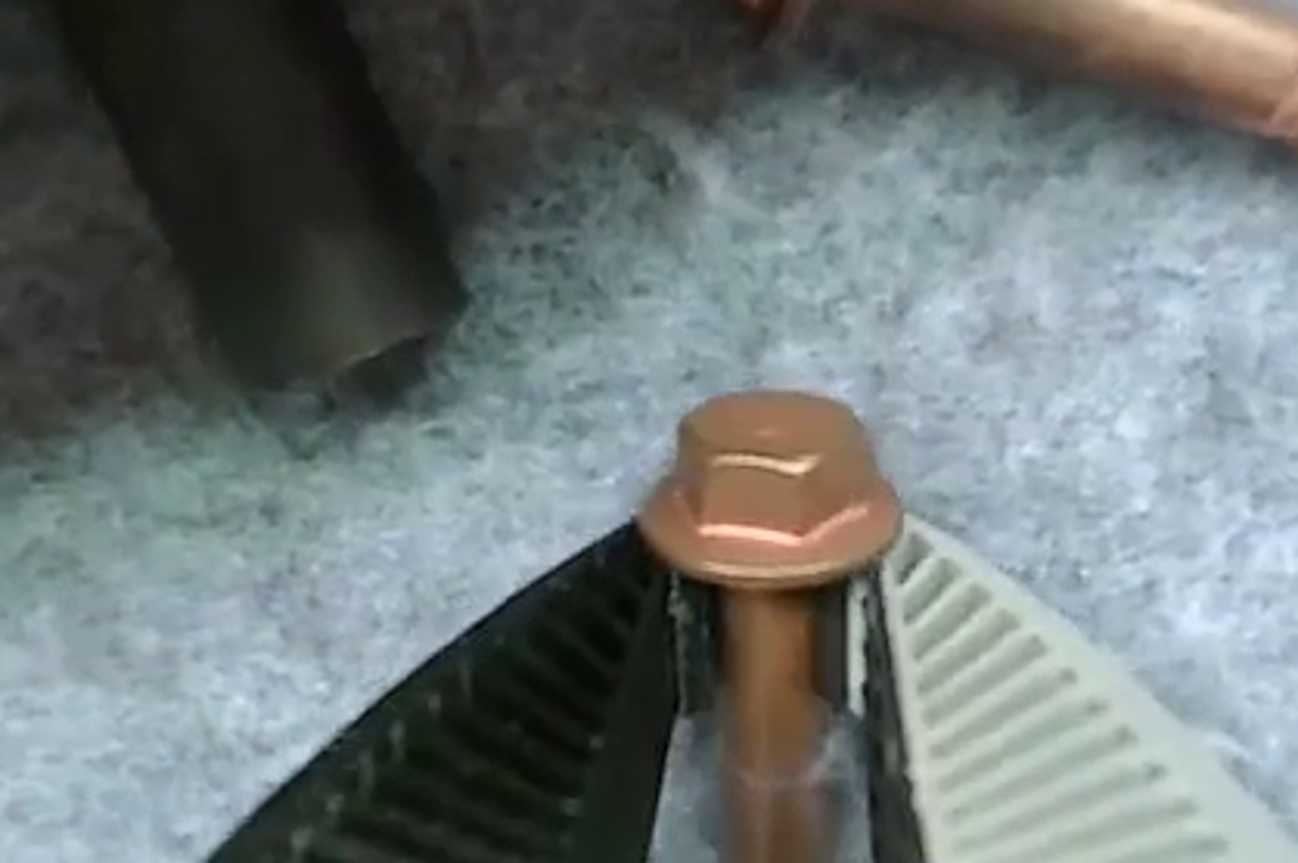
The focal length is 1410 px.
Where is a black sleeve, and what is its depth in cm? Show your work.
Location: (246, 169)
Edge pixels: (146, 199), (374, 85)
Size in the image = sqrt((374 - 146)^2 + (199 - 85)^2) = 255 px
True size ≈ 1.6 cm
Distance from the camera = focal length * true size / size in the image = 1410 * 1.6 / 255 = 8.8 cm
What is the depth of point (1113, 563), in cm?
11.6
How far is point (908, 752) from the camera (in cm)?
9.2
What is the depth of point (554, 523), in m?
0.11
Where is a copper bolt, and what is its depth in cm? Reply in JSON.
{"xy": [771, 507], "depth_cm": 10.4}
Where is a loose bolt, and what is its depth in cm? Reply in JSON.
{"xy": [1147, 13], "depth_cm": 9.5}
